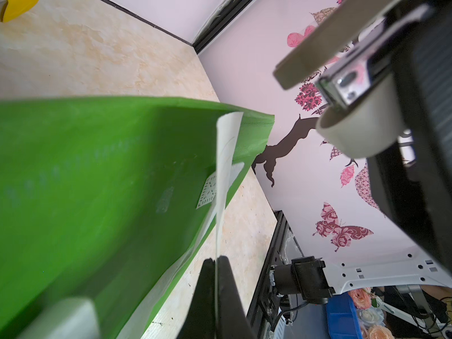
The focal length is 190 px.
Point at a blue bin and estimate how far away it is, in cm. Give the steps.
Location: (343, 325)
Edge pixels: (327, 321), (356, 315)
Size in pixels = √((356 - 327)² + (321 - 315)²) = 30 px
Physical size ≈ 9.8 cm
Distance = focal length × physical size / size in pixels = 190 × 9.8 / 30 = 62.1 cm
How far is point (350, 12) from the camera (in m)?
0.049
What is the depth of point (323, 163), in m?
0.692
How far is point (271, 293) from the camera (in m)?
0.471
